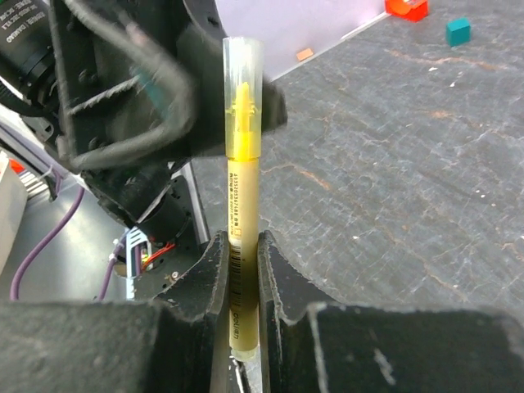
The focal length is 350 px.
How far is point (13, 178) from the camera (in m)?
0.71
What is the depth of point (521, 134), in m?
0.38
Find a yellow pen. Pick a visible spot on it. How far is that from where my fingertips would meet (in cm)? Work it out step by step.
Where the fingertips would meet: at (245, 237), depth ~ 15.0 cm
Yellow pen: at (242, 49), depth ~ 11.0 cm
Forward = object depth - fingertip depth = 11.0 - 15.0 = -4.0 cm
Right of the fingertips ~ -0.1 cm
Down from the fingertips ~ -6.3 cm
Distance = sqrt(forward**2 + right**2 + down**2) = sqrt((-4.0)**2 + (-0.1)**2 + (-6.3)**2) = 7.5 cm
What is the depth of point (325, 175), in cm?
45.5
